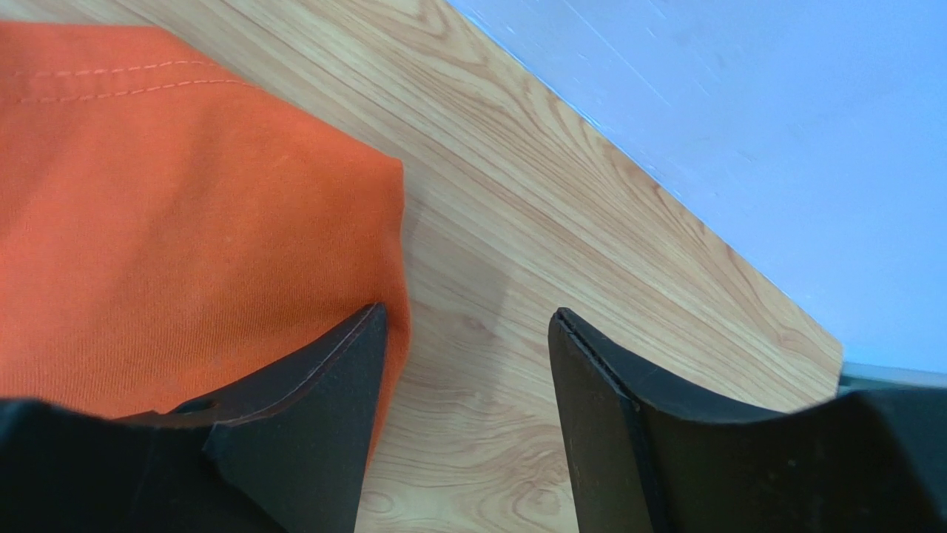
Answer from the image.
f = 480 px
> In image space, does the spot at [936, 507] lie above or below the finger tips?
below
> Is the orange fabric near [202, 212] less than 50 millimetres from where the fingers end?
no
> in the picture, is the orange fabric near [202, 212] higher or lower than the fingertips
higher
